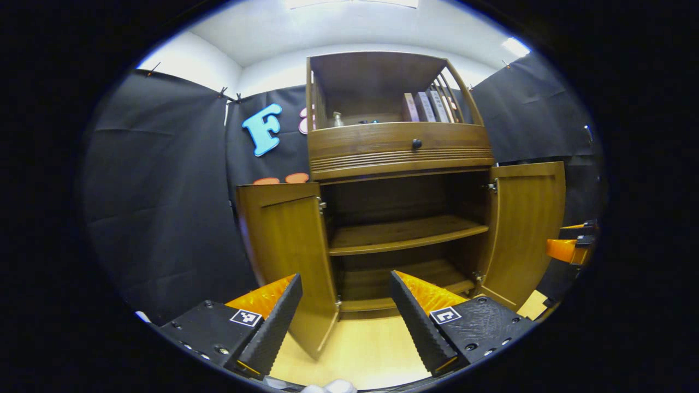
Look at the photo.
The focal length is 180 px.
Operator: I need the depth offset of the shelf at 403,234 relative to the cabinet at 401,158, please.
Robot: Approx. 11.6 centimetres.
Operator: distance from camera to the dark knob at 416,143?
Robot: Approx. 38.7 centimetres.
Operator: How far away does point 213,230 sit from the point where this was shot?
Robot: Approx. 64.3 centimetres.
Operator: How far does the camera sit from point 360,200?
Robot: Approx. 76.4 centimetres.
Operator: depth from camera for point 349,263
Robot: Approx. 78.0 centimetres.
